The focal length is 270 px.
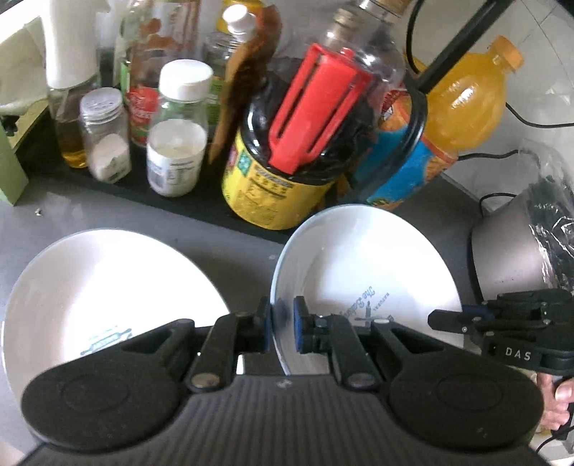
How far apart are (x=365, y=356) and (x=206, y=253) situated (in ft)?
0.70

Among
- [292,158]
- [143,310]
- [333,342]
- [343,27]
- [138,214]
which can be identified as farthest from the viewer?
[138,214]

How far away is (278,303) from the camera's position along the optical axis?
0.15 meters

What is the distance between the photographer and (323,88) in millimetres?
135

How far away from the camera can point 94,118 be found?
0.526ft

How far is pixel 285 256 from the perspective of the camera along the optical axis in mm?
162

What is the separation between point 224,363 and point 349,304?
5.63 inches

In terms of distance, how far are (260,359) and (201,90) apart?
235mm

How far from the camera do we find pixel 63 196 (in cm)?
21.5

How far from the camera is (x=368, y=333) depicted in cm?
9.3

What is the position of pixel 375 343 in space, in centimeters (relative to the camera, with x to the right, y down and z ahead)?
(3.3, 3.8, 8.7)

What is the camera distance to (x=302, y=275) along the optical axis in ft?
0.60

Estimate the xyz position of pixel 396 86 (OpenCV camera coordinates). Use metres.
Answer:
(0.081, -0.108, 0.155)

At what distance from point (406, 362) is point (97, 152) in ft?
0.89

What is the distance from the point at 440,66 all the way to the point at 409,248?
152 millimetres

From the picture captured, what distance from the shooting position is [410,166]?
211mm

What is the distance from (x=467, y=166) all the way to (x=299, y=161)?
0.42m

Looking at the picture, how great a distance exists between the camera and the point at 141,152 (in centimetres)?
24.4

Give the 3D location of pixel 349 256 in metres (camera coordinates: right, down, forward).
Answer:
(0.052, 0.014, 0.205)

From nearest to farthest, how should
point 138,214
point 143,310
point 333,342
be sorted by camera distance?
point 333,342 < point 143,310 < point 138,214

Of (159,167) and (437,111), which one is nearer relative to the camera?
(437,111)

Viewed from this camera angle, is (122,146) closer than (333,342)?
No

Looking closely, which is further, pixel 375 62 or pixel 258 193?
pixel 258 193
